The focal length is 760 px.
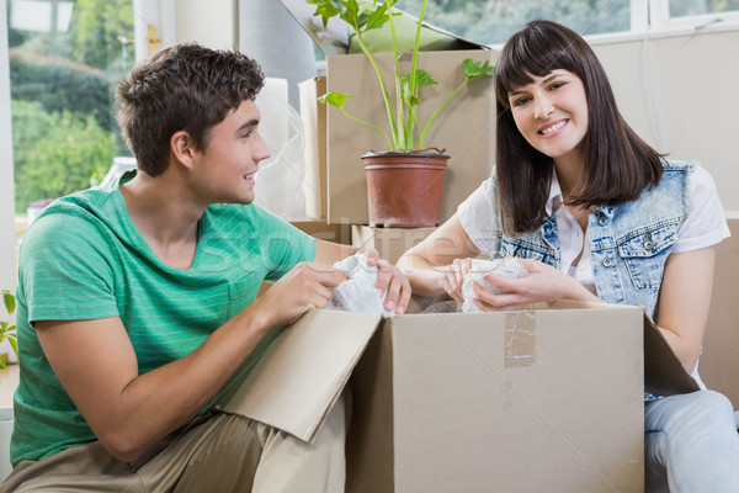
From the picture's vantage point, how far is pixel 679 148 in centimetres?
216

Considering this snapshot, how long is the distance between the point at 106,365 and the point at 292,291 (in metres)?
0.24

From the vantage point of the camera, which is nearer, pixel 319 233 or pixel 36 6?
pixel 319 233

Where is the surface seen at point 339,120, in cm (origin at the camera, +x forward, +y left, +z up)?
(177, 7, 29)

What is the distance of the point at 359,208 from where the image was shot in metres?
1.81

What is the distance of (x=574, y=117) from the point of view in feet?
3.94

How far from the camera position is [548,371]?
79 cm

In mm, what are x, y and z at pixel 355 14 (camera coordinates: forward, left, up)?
(1650, 31, 505)

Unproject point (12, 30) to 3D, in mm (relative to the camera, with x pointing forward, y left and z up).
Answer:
(2623, 1233, 748)

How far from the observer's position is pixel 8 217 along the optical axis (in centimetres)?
251

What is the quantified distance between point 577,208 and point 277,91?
110 centimetres

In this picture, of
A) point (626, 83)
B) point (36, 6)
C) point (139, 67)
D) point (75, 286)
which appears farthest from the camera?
point (36, 6)

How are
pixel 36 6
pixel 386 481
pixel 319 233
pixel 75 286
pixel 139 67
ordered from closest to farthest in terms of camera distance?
pixel 386 481 → pixel 75 286 → pixel 139 67 → pixel 319 233 → pixel 36 6

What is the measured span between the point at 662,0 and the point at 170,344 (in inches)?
72.2

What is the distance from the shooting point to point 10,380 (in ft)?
7.70

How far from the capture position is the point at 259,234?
1226 millimetres

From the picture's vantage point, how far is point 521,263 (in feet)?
3.22

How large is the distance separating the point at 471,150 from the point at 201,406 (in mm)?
1015

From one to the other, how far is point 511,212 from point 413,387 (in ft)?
1.95

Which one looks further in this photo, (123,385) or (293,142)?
(293,142)

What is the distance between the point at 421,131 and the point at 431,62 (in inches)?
6.2

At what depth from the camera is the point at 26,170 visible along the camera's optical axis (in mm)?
2727
